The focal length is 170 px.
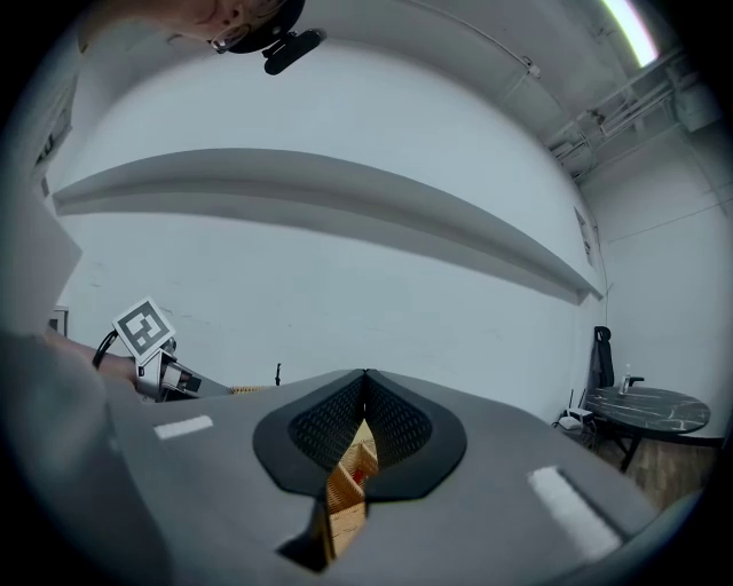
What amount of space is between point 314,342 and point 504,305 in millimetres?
814

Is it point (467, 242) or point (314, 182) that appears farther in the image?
point (467, 242)

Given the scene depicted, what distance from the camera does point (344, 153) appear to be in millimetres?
399

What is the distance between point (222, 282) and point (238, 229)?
0.18m

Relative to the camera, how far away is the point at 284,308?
1.549 ft

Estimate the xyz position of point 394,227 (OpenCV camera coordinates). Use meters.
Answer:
(0.097, -0.216, 0.588)

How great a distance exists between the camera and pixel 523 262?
749mm

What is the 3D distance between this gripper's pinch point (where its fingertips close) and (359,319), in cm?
41.4

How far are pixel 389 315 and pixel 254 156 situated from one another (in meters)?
0.64

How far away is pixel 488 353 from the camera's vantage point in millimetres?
615

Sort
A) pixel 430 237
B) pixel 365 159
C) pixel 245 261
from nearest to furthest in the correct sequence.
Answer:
pixel 365 159, pixel 245 261, pixel 430 237

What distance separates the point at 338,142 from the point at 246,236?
1.305 ft

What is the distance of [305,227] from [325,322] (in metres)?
0.31

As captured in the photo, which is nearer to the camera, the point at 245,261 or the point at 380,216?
the point at 245,261

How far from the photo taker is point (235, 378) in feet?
1.33

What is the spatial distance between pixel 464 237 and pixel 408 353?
20.63 inches

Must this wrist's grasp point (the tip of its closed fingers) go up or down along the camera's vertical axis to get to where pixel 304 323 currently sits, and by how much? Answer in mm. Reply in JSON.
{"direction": "down", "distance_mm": 51}

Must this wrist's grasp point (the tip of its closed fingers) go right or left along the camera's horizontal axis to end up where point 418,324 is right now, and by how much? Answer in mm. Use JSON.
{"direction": "right", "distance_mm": 180}

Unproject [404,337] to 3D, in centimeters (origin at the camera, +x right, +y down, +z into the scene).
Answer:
(12.3, 16.1, 54.3)

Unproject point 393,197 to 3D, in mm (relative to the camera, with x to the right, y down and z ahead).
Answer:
(87, -301, 532)

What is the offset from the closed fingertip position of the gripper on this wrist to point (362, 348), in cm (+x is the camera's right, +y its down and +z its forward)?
(-0.8, 13.3, 40.1)

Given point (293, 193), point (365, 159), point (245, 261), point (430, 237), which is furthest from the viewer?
point (430, 237)

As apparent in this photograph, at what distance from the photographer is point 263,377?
429 millimetres

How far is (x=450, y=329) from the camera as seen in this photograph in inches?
23.06

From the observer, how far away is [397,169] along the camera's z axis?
16.92 inches

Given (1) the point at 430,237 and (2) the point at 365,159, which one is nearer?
(2) the point at 365,159

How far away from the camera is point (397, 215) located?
59.7 centimetres
